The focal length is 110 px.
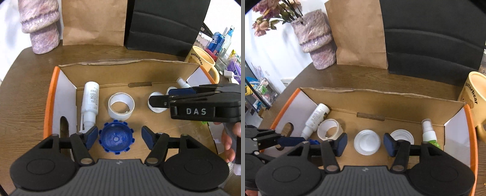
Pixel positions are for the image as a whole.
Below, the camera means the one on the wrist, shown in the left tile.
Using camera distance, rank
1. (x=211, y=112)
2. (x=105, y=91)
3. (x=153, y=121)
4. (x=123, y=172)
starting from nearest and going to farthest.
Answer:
(x=123, y=172) < (x=211, y=112) < (x=153, y=121) < (x=105, y=91)

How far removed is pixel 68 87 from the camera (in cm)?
17.7

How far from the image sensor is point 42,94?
0.21 m

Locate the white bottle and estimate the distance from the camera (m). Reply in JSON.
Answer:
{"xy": [90, 102], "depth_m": 0.181}

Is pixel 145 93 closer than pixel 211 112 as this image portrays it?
No

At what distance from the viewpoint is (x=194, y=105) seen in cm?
9.2

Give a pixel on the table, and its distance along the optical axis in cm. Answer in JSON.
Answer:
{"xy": [27, 84], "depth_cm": 21.6}

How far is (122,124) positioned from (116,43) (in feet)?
0.91

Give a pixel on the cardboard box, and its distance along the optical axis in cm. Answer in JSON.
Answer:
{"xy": [120, 63], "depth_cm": 19.2}

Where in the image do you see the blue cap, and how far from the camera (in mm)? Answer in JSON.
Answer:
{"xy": [116, 137], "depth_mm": 161}

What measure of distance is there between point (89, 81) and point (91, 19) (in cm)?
21.6

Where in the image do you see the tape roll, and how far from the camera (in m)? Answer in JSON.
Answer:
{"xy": [121, 107], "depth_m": 0.212}

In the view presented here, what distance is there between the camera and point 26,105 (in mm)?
187

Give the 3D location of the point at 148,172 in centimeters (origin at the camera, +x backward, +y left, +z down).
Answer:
(-4.9, -1.5, 3.8)

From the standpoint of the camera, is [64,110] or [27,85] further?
[27,85]

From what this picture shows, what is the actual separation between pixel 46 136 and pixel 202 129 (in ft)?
0.97

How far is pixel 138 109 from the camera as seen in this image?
0.706ft

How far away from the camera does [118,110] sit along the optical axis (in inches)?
8.21

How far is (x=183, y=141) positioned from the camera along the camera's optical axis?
7.8 cm

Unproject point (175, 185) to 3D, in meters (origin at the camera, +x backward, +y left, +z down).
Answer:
(-0.037, -0.027, 0.041)

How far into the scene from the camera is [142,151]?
0.17 metres

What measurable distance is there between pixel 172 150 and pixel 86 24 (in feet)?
1.29
